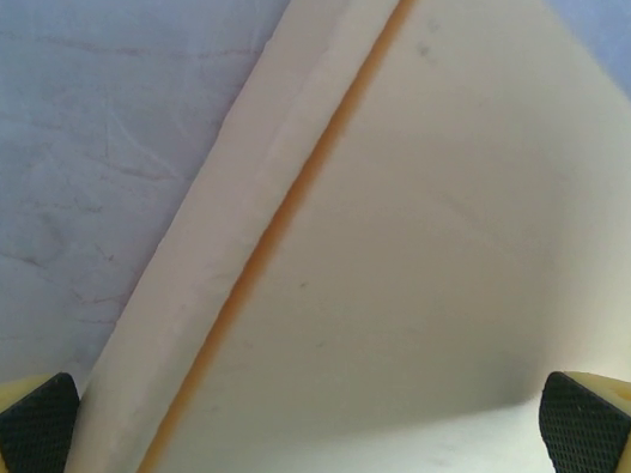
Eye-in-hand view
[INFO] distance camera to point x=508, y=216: 3.2 in
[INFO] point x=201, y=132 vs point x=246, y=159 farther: point x=201, y=132
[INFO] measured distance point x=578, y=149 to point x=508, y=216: 0.7 in
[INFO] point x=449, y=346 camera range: 3.3 in
